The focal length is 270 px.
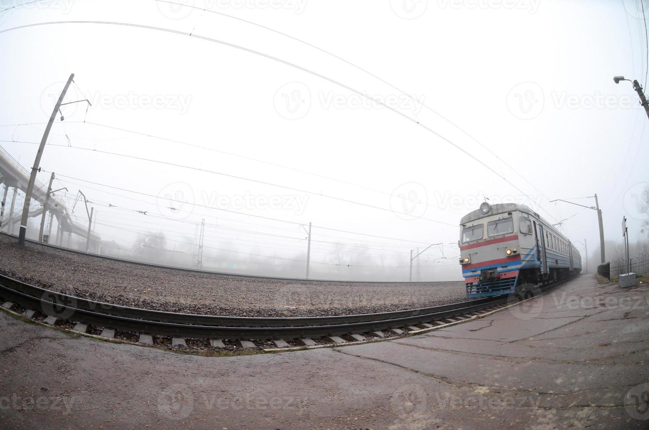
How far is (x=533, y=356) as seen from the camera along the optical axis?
3.57 m

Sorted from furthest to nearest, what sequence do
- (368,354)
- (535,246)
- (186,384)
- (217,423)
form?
(535,246) > (368,354) > (186,384) > (217,423)

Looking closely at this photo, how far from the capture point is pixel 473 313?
8.40m

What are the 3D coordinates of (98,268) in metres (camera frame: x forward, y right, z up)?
(11.10, -9.40, -2.23)

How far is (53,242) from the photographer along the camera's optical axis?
184ft

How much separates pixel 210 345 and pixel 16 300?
11.8ft

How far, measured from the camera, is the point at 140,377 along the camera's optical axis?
296 cm

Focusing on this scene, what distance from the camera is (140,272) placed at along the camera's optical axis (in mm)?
11992

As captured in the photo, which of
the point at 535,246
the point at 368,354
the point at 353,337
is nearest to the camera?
the point at 368,354

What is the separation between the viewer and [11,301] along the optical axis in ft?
15.7

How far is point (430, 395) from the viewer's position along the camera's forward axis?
107 inches

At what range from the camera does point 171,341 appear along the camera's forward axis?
4.56 metres

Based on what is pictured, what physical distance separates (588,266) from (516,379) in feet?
353

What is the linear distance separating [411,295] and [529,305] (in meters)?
6.73

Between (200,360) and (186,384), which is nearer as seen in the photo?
(186,384)

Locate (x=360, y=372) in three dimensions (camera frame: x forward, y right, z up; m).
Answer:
(3.52, 0.48, -2.07)

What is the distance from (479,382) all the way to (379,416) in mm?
1324

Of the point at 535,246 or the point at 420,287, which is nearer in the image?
the point at 535,246

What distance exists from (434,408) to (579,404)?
3.66 ft

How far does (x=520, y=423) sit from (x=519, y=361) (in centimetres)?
176

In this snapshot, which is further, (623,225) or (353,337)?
(623,225)

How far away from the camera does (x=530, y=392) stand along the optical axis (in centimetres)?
252

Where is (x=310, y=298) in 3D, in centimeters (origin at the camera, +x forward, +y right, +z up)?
(1112, -58, -348)
